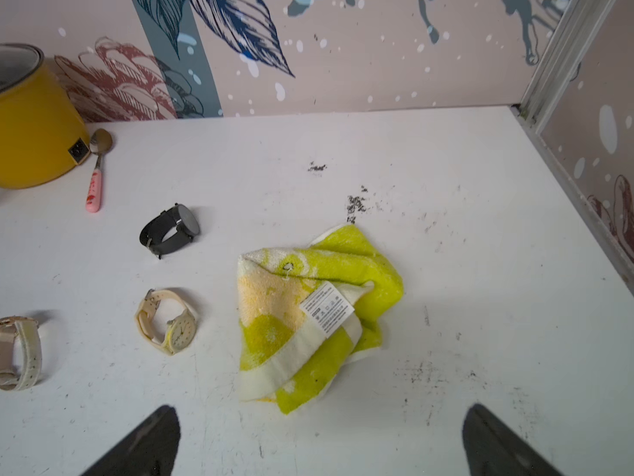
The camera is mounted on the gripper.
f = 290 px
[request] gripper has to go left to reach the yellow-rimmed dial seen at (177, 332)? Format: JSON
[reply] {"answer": true}
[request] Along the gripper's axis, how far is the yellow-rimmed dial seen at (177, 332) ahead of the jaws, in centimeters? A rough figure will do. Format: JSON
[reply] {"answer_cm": 15}
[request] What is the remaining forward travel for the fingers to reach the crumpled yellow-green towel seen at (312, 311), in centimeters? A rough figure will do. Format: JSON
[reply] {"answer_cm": 12}
